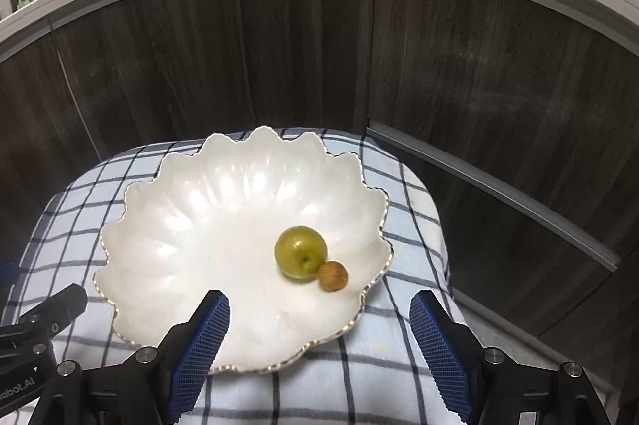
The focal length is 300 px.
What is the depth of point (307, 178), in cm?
34.5
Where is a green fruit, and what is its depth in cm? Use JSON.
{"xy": [300, 250], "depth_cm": 26.7}
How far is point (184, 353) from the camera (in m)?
0.076
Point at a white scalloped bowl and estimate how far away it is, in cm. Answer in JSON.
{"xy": [201, 227], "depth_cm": 33.5}
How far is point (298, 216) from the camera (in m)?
0.343
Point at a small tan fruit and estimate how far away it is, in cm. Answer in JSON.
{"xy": [333, 276], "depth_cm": 26.2}
